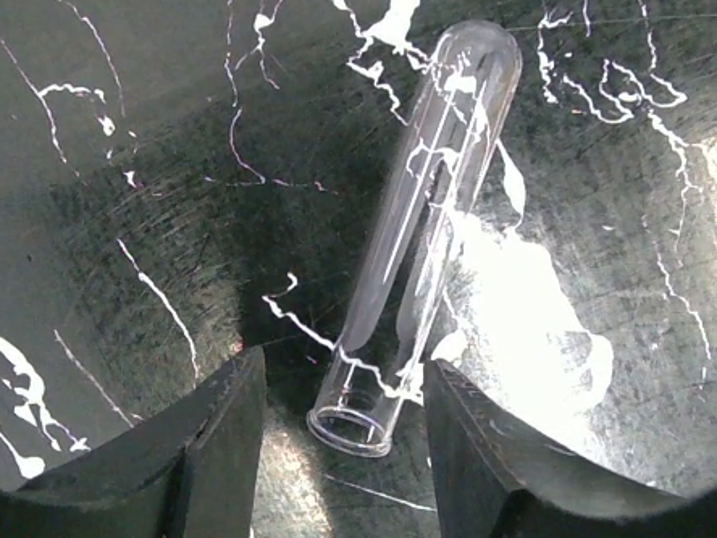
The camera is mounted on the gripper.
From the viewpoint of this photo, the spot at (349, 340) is 6 inches away.
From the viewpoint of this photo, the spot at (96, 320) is 6 inches away.
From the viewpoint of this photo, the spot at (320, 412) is 6 inches away.
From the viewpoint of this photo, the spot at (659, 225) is 6 inches away.
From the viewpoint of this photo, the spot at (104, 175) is 6 inches away.
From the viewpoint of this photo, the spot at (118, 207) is 6 inches away.
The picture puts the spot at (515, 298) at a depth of 6 inches.
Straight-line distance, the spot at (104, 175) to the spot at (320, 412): 3 inches.
